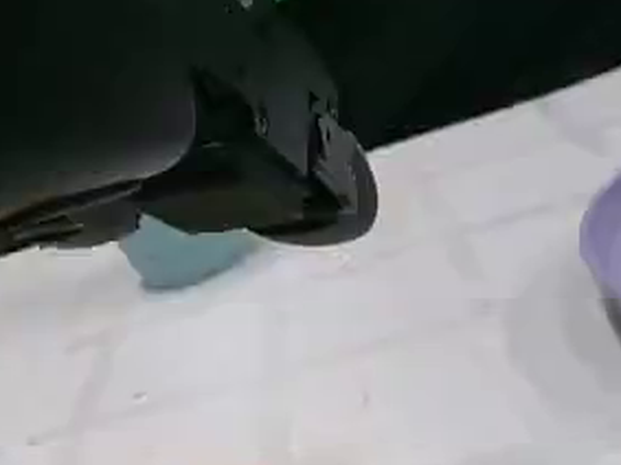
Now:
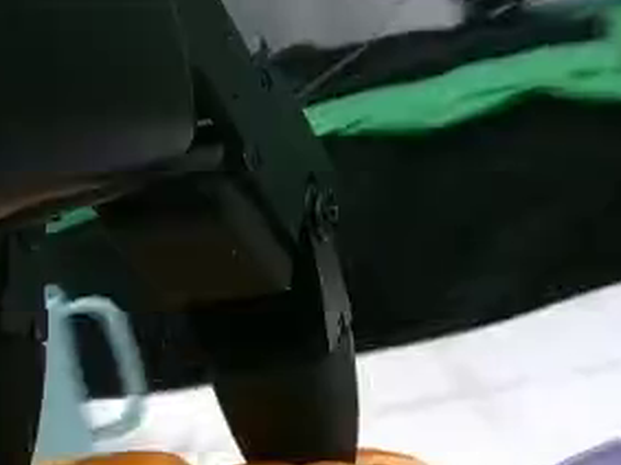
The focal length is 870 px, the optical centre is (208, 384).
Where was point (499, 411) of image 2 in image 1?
[601, 139]
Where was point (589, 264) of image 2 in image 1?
out of view
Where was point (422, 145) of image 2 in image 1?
out of view
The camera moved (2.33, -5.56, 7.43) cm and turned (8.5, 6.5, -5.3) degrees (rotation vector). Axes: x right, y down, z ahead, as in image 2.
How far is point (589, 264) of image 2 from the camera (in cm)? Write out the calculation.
Match in image 1: out of view, so can't triangulate
Depth ≈ 77.3 cm
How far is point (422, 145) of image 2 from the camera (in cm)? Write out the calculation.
Match in image 1: out of view, so can't triangulate
Depth ≈ 75.0 cm
